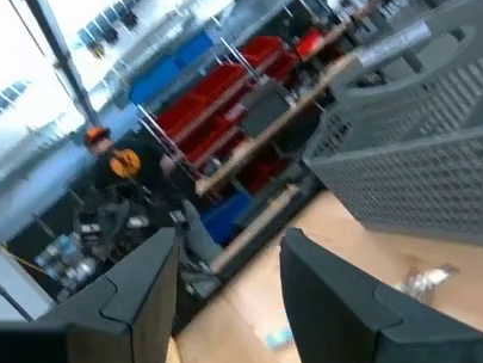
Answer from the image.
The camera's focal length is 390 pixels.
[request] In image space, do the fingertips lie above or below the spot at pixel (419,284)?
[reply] above
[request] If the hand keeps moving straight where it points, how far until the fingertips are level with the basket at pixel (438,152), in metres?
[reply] 0.203 metres
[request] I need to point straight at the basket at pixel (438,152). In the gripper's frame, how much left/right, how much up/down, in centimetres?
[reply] 18.9 centimetres right, 3.5 centimetres down
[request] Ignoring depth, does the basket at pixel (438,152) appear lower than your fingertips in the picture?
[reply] no
